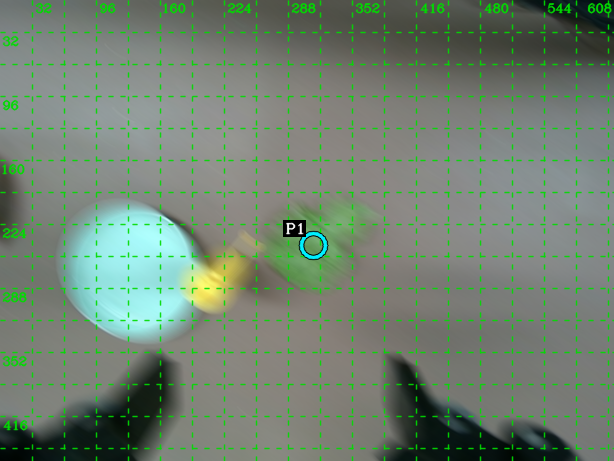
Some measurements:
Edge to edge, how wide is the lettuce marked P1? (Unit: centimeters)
around 10.2 centimetres
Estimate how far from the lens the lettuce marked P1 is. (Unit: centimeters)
around 55.2 centimetres
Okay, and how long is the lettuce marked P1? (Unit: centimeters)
around 15.0 centimetres
